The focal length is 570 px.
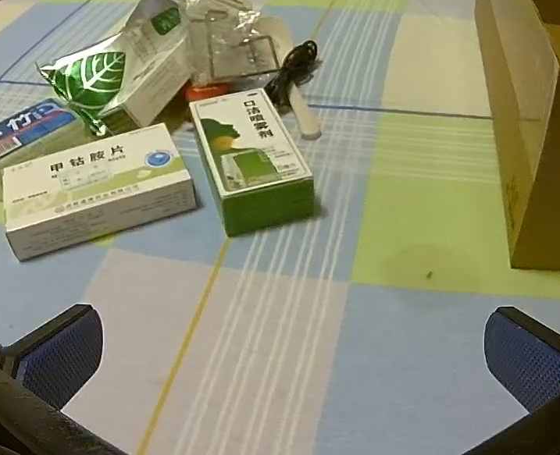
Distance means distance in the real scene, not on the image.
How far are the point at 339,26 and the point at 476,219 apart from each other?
27.6 cm

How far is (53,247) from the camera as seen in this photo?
34.6 cm

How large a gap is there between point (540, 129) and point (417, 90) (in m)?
0.207

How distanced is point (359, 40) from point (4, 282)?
0.373 meters

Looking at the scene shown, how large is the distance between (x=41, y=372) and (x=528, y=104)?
0.274 metres

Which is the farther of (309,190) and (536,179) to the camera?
(309,190)

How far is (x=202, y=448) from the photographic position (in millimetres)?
256

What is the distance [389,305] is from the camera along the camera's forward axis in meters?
0.309

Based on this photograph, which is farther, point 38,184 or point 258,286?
point 38,184

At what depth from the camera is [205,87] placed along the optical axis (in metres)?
0.442

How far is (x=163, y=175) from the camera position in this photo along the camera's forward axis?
35.9 centimetres

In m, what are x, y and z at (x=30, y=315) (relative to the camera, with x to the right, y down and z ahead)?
(-0.143, 0.053, 0.315)

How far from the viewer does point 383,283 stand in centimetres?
32.0

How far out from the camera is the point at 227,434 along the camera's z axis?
261 mm

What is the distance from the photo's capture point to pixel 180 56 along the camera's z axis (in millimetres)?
437

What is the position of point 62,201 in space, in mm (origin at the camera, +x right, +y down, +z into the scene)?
(-135, -14, 345)

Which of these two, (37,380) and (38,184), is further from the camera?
(38,184)

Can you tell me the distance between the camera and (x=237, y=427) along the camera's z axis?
0.862 ft

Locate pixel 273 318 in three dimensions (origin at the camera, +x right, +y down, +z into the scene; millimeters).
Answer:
(-3, 48, 308)

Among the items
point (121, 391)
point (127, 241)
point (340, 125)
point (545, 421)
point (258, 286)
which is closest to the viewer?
point (545, 421)

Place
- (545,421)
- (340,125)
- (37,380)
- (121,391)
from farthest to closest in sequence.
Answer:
1. (340,125)
2. (121,391)
3. (37,380)
4. (545,421)

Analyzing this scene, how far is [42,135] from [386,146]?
247 millimetres

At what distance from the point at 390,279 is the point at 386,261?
1.4 centimetres
